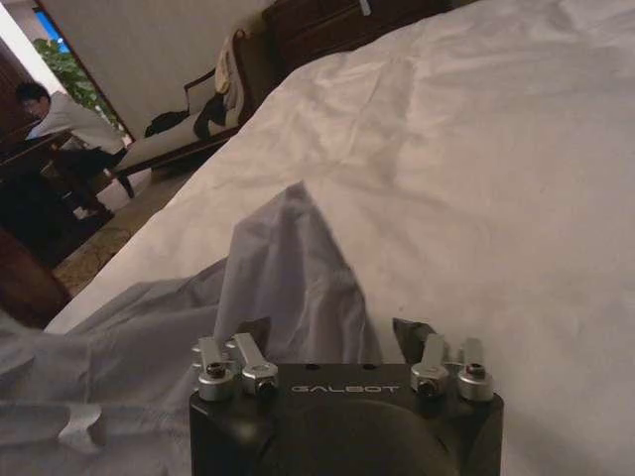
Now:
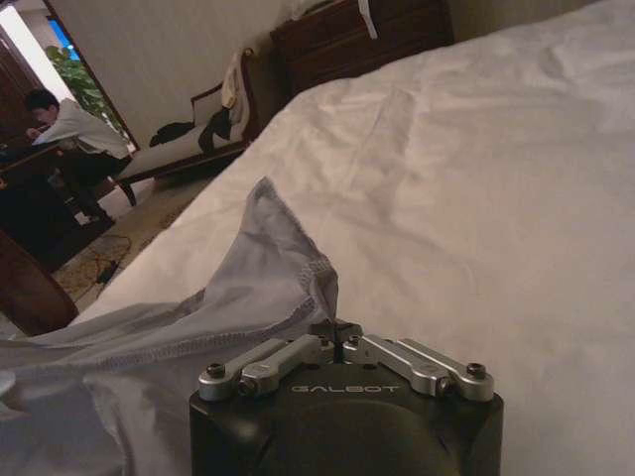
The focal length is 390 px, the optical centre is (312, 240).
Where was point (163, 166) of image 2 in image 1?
[159, 155]
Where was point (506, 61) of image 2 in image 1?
[509, 20]
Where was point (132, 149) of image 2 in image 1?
[127, 141]
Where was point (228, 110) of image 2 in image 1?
[222, 95]
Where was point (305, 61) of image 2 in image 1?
[298, 41]
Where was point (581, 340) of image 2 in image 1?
[617, 291]
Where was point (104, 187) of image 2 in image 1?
[102, 182]
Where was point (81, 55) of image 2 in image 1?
[71, 47]
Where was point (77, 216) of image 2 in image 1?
[76, 211]
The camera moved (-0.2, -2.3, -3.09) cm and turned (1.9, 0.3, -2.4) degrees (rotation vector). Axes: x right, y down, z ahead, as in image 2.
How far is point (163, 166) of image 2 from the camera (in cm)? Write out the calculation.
Same point in image 1: (159, 155)
Lens distortion: small
Without the rotation = (159, 155) rotated by (-1.9, -0.3, 2.4) degrees = (161, 162)
Disparity in y = 162 - 166 = -4 px, too small to triangulate
Depth by eye ≈ 341.8 cm
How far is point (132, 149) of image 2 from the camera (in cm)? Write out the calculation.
Same point in image 1: (127, 141)
Lens distortion: small
Without the rotation = (127, 141) rotated by (-1.9, -0.3, 2.4) degrees = (130, 147)
Disparity in x = 130 - 132 = -2 px, too small to triangulate
Depth by eye ≈ 433.1 cm
